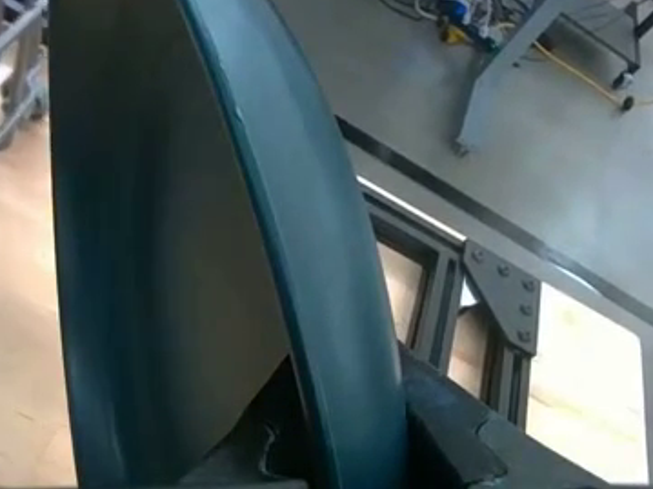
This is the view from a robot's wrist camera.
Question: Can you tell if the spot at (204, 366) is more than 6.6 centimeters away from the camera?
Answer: yes

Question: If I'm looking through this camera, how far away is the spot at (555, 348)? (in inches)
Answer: 15.2 inches

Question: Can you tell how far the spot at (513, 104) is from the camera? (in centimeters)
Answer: 213.5 centimeters

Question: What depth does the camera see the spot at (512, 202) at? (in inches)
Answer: 72.2 inches

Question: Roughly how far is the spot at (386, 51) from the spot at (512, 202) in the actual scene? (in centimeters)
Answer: 64.6 centimeters

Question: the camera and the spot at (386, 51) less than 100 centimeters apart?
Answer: no

